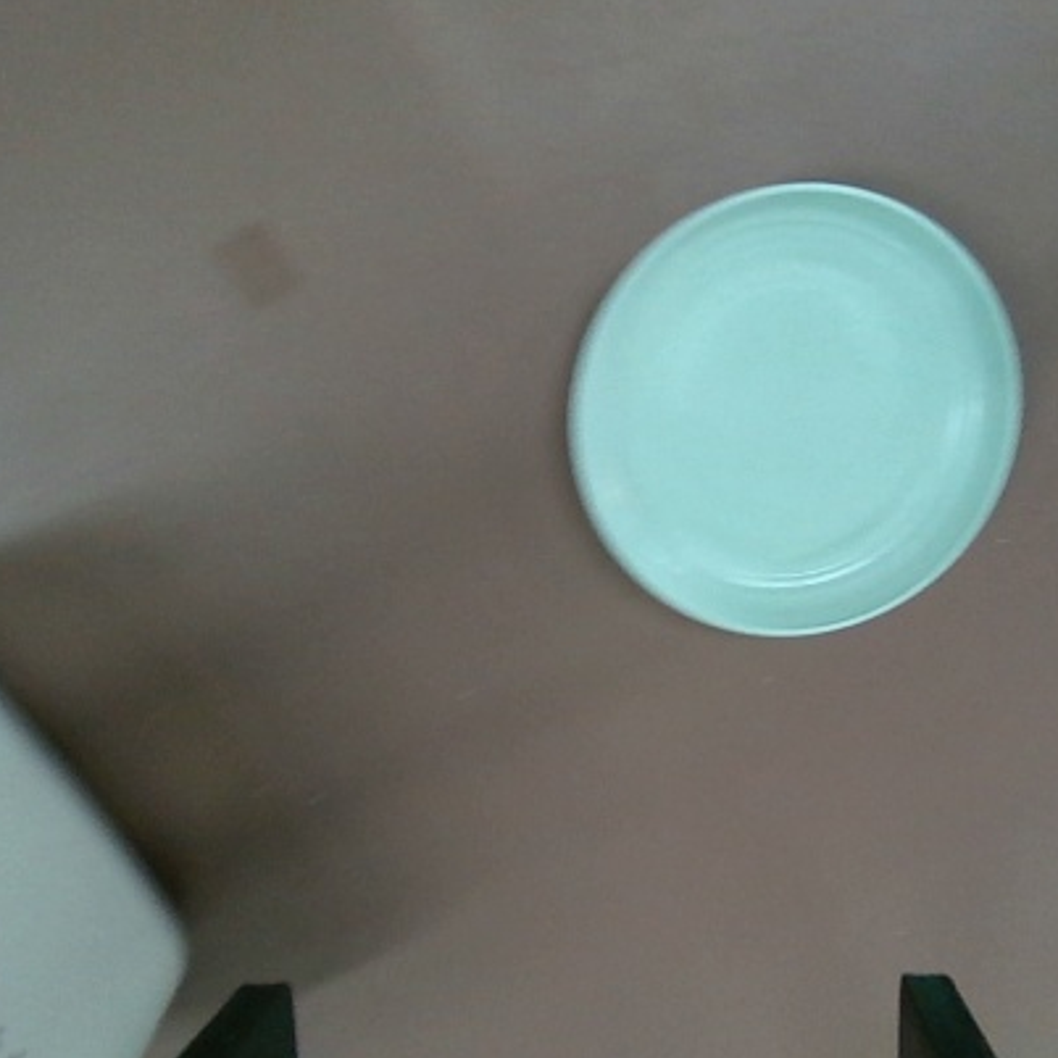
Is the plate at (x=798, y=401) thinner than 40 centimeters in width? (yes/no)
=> Yes.
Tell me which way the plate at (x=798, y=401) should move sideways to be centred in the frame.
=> Left.
